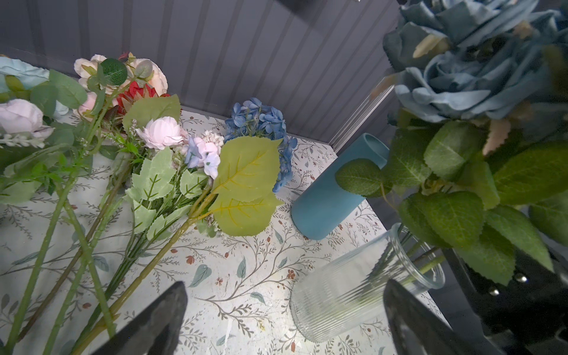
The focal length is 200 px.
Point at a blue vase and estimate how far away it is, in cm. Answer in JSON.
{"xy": [332, 197], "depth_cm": 35.5}
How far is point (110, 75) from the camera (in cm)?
29.9
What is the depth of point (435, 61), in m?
0.126
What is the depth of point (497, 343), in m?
0.158
